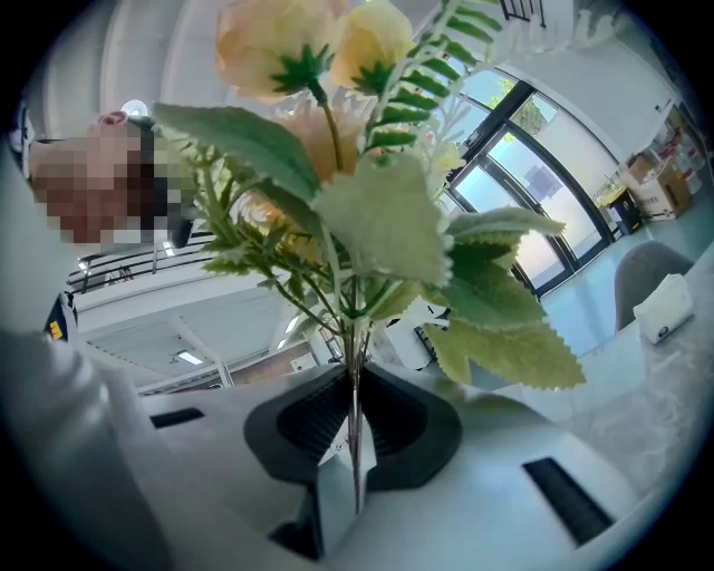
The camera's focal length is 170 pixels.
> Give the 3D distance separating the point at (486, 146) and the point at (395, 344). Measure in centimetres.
398.8 cm.
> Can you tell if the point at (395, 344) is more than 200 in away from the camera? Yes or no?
No.
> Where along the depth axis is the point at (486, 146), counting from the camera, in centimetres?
191.4 cm.
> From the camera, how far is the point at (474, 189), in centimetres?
230.7 cm.
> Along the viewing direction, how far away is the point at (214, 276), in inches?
71.0 in.
